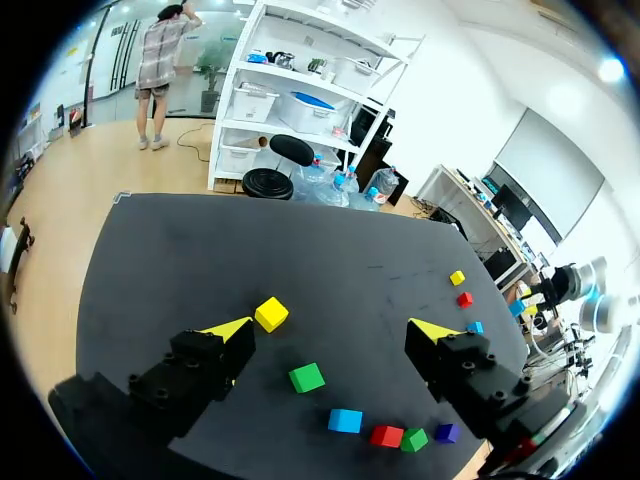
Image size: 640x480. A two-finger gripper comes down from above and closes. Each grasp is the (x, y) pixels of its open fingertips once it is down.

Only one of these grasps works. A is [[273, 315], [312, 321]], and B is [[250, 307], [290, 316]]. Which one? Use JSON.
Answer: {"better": "B", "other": "finger_hits_object"}

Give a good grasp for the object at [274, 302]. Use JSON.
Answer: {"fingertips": [[256, 304], [283, 331]]}

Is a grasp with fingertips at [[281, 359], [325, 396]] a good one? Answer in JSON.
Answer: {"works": true}

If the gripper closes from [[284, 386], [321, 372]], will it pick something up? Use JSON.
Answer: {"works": true}

